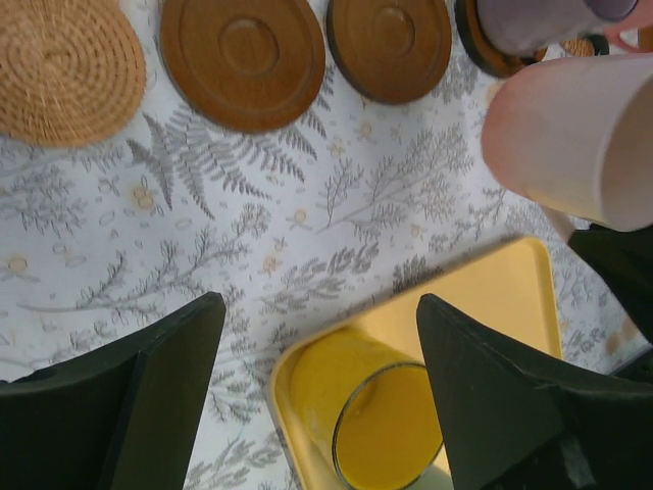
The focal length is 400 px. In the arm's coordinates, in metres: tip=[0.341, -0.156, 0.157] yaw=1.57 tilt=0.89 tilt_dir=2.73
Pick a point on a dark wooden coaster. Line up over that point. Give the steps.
Dark wooden coaster: pixel (246, 60)
Where the gripper would land: (231, 261)
Error right in the image ≈ 0.010 m
Error up in the image ≈ 0.135 m
Image right, in the arm's axes = (cos(yaw), sin(yaw)) = (cos(1.57), sin(1.57)) = (0.001, 1.000)
Image up, in the arm's axes = (-sin(yaw), cos(yaw)) = (-1.000, 0.001)
Move = error right × image right + error up × image up = 0.010 × (0.001, 1.000) + 0.135 × (-1.000, 0.001) = (-0.135, 0.010) m
New position = tip + move = (0.341, -0.156) + (-0.135, 0.010) = (0.206, -0.146) m
Distance to move = √((-0.135)² + 0.010²) = 0.135 m
Lined up before moving (within 0.02 m)? 0.135 ≥ 0.02, so no
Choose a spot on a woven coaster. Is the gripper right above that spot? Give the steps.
Woven coaster: pixel (71, 53)
Where the gripper would land: (231, 261)
Error right in the image ≈ -0.090 m
Error up in the image ≈ 0.123 m
Image right, in the arm's axes = (cos(yaw), sin(yaw)) = (cos(1.57), sin(1.57)) = (0.001, 1.000)
Image up, in the arm's axes = (-sin(yaw), cos(yaw)) = (-1.000, 0.001)
Move = error right × image right + error up × image up = -0.090 × (0.001, 1.000) + 0.123 × (-1.000, 0.001) = (-0.123, -0.090) m
New position = tip + move = (0.341, -0.156) + (-0.123, -0.090) = (0.218, -0.246) m
Distance to move = √((-0.123)² + (-0.090)²) = 0.152 m
Lined up (within 0.02 m)? 0.152 ≥ 0.02, so no
